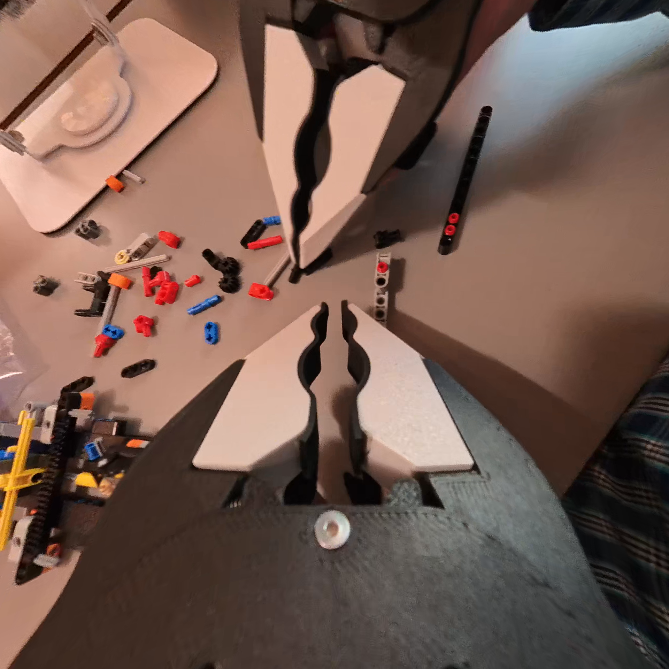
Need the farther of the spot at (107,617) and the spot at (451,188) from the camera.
spot at (451,188)
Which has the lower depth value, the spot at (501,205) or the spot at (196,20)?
spot at (501,205)
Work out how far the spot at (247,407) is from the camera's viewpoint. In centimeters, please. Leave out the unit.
7.7
